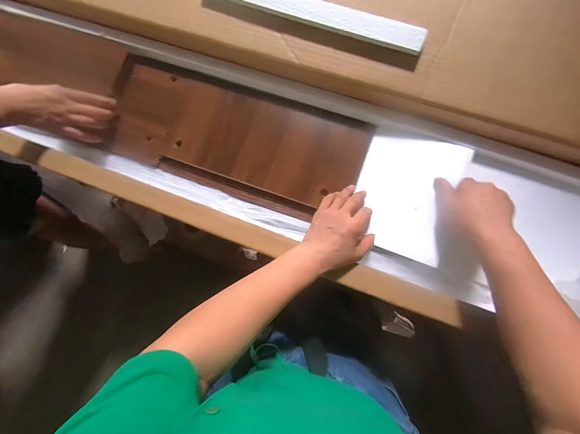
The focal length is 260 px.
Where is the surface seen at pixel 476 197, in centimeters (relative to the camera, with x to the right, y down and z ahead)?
(24.6, -2.6, 34.2)

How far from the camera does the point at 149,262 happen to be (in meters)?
1.236

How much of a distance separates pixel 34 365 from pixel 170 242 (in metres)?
1.171

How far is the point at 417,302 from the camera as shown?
1.231 feet

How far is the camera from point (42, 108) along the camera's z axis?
0.426 meters

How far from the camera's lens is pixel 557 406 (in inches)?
9.13

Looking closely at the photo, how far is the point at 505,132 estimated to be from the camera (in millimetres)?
410

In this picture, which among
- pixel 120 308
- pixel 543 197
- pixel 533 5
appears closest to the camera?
pixel 533 5

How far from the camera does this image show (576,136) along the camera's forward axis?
38.1 centimetres

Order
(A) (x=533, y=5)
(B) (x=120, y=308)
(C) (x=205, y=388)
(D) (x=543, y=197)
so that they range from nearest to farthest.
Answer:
(C) (x=205, y=388) → (A) (x=533, y=5) → (D) (x=543, y=197) → (B) (x=120, y=308)

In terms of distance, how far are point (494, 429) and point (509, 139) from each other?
48.6 centimetres

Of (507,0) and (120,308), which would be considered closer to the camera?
(507,0)

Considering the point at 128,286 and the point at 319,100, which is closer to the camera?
the point at 319,100

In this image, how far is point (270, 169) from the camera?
1.544 feet

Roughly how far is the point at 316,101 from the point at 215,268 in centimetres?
105.5

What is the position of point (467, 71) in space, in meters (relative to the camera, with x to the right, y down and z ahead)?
(0.271, -0.222, 0.396)

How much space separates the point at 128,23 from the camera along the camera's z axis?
477mm

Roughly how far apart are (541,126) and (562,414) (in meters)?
0.379

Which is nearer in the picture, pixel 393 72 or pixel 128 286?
pixel 393 72

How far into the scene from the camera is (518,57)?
0.385m

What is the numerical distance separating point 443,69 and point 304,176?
26.6 cm

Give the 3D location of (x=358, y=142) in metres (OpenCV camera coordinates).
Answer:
(0.120, -0.131, 0.458)

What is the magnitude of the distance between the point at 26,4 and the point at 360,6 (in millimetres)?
654
